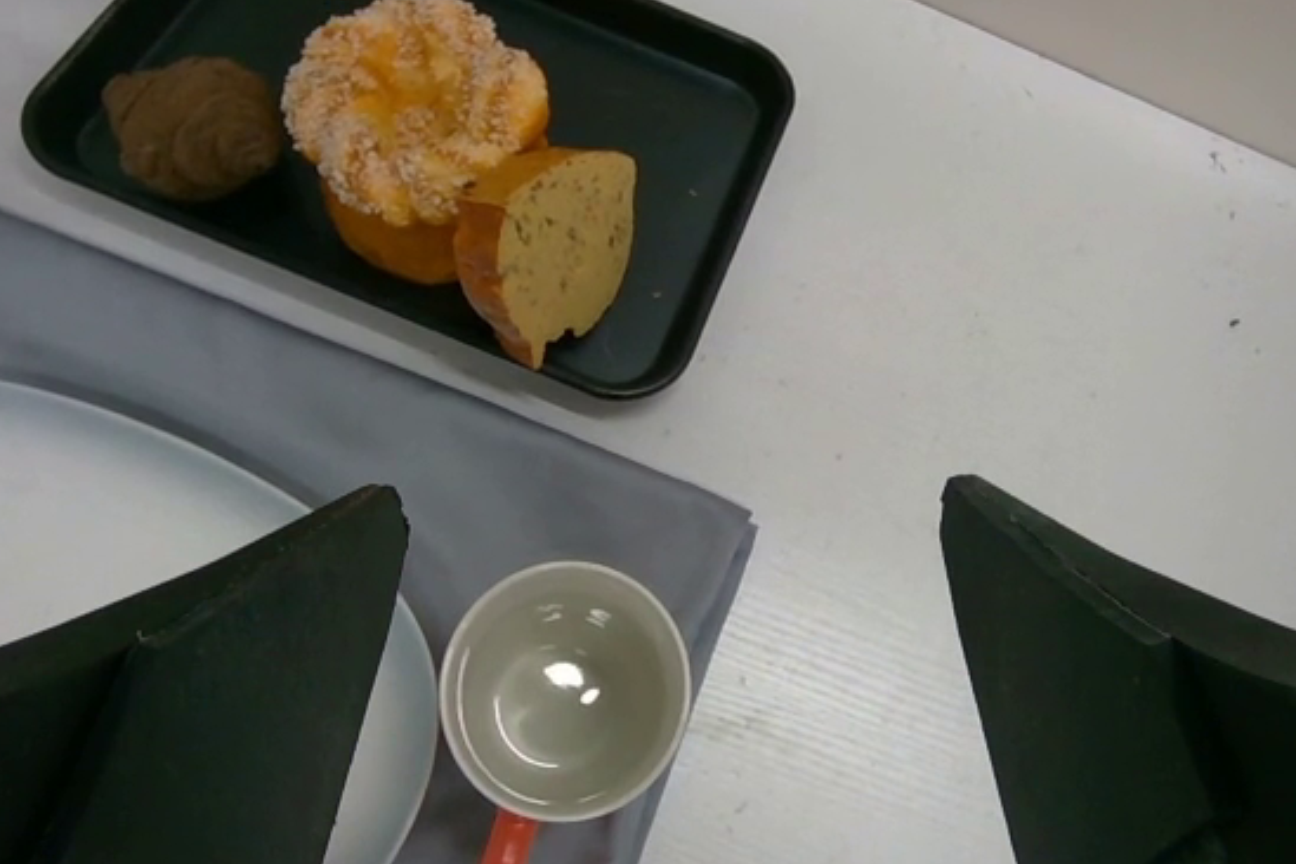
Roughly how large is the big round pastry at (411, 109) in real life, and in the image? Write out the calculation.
Physical size ≈ 11.9 cm
Edges: (338, 225), (474, 9)
Apparent size = √((474 - 338)² + (225 - 9)²) = 255 px
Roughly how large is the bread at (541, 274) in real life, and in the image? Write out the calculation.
Physical size ≈ 9.5 cm
Edges: (537, 367), (548, 150)
Apparent size = √((548 - 537)² + (367 - 150)²) = 217 px
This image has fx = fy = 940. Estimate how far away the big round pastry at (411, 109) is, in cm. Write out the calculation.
Depth = focal length · physical size / apparent size = 940 · 11.9 / 255 = 43.9 cm
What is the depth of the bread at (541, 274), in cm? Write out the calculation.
Depth = focal length · physical size / apparent size = 940 · 9.5 / 217 = 41.2 cm
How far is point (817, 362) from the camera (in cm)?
48.7
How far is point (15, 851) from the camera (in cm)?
6.9
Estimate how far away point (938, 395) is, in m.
0.492
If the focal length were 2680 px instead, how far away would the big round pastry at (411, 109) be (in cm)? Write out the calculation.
Depth = focal length · physical size / apparent size = 2680 · 11.9 / 255 = 125.1 cm
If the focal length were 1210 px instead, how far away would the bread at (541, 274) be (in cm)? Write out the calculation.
Depth = focal length · physical size / apparent size = 1210 · 9.5 / 217 = 53.0 cm
